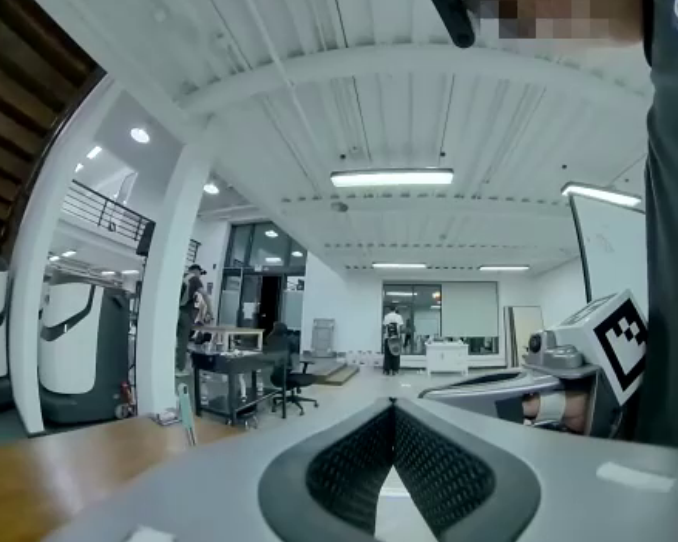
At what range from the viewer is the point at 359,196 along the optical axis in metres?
3.039

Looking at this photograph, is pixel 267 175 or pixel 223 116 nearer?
pixel 223 116

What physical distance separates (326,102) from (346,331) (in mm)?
5036

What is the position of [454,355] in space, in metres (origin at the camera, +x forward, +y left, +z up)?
(4.631, -2.591, -1.955)

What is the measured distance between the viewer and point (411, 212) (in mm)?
2876

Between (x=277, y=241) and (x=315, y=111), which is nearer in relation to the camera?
(x=315, y=111)

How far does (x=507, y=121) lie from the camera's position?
4.730 ft

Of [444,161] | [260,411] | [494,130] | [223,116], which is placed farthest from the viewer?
[260,411]

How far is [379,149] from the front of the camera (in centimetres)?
213.3

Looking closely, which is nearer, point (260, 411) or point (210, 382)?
point (210, 382)

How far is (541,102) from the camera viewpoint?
1148mm

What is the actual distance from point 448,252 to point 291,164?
3520 mm

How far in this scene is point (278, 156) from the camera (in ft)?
7.907

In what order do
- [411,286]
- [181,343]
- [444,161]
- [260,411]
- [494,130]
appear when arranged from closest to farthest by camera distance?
[494,130] → [444,161] → [260,411] → [181,343] → [411,286]

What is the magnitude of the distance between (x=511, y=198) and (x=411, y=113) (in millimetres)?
1868

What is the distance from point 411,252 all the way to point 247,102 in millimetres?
3856

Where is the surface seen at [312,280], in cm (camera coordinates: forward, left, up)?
(619.7, 69.6, -23.9)

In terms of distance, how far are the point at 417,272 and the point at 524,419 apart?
18.291 feet

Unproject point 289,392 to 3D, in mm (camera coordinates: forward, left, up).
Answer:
(3062, 744, -1693)

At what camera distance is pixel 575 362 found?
108 millimetres

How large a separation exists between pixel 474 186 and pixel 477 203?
0.317 m

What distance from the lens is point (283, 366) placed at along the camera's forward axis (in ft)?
8.681

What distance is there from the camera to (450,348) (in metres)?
4.709
